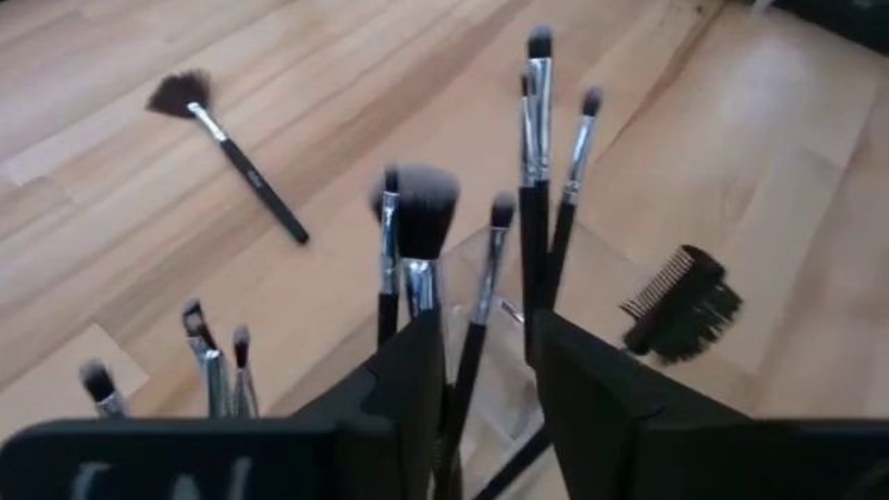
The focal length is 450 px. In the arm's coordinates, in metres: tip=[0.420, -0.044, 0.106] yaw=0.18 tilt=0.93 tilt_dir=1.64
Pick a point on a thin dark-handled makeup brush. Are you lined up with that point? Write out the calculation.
Thin dark-handled makeup brush: at (489, 284)
Going straight down, the gripper lands at: (466, 374)
Offset right in the picture ≈ 0.004 m
Offset up in the picture ≈ 0.022 m
Picture right, in the arm's axes = (cos(yaw), sin(yaw)) = (cos(0.18), sin(0.18)) = (0.984, 0.179)
Picture up, in the arm's axes = (-sin(yaw), cos(yaw)) = (-0.179, 0.984)
Move = offset right × picture right + offset up × picture up = 0.004 × (0.984, 0.179) + 0.022 × (-0.179, 0.984) = (0.000, 0.022) m
Target = tip + move = (0.420, -0.044) + (0.000, 0.022) = (0.420, -0.022) m
Length of the move = √(0.000² + 0.022²) = 0.022 m
Lined up (within 0.02 m)? 0.022 ≥ 0.02, so no
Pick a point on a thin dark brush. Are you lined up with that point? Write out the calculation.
Thin dark brush: at (184, 89)
Going straight down, the gripper lands at: (466, 374)
Offset right in the picture ≈ -0.165 m
Offset up in the picture ≈ 0.199 m
Picture right, in the arm's axes = (cos(yaw), sin(yaw)) = (cos(0.18), sin(0.18)) = (0.984, 0.179)
Picture up, in the arm's axes = (-sin(yaw), cos(yaw)) = (-0.179, 0.984)
Move = offset right × picture right + offset up × picture up = -0.165 × (0.984, 0.179) + 0.199 × (-0.179, 0.984) = (-0.198, 0.166) m
Target = tip + move = (0.420, -0.044) + (-0.198, 0.166) = (0.222, 0.122) m
Length of the move = √((-0.198)² + 0.166²) = 0.258 m
Lined up (within 0.02 m)? 0.258 ≥ 0.02, so no
